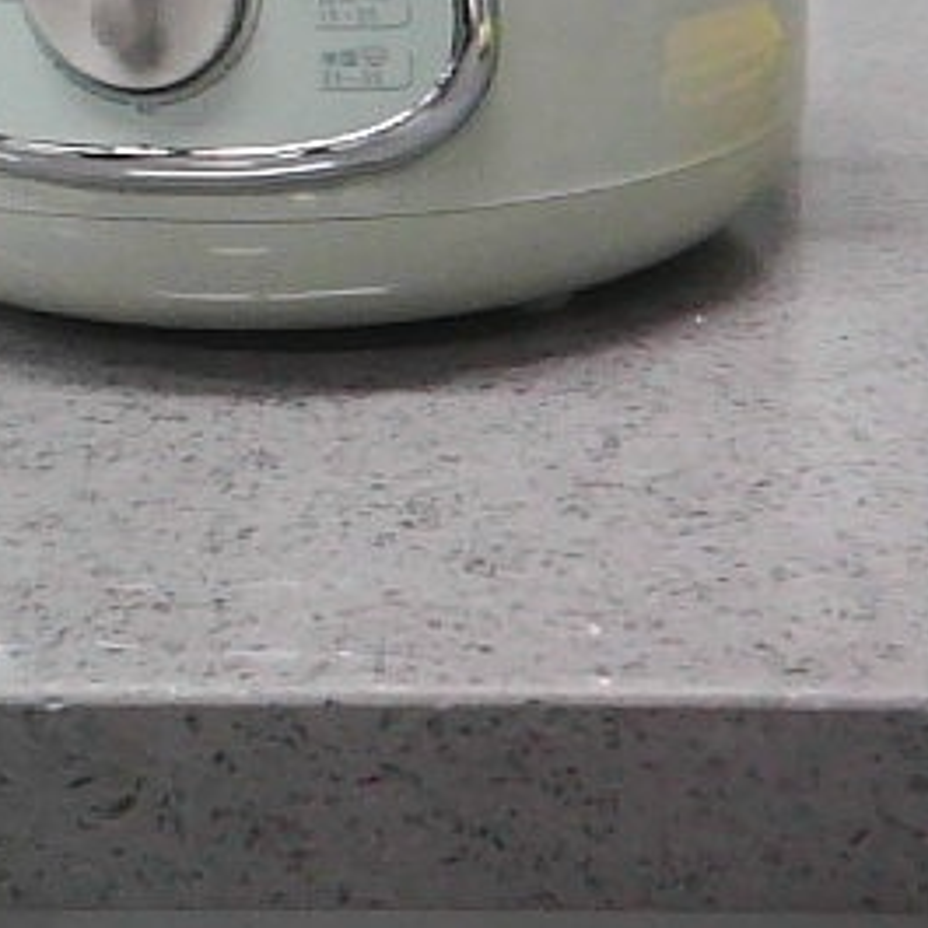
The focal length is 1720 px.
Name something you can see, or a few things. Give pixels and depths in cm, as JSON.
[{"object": "pale green electric cooking pot", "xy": [117, 5], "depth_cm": 29.7}]
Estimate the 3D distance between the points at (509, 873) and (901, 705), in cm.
6.5
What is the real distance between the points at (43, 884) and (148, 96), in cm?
14.0
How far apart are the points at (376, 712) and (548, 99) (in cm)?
14.0
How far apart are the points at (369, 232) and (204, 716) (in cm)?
11.6
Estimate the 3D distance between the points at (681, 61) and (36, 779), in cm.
19.3
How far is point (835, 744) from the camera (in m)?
0.254
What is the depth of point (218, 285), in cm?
33.8
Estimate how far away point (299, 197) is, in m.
0.331
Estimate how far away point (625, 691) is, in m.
0.254
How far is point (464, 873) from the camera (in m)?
0.264
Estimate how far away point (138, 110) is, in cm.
31.6
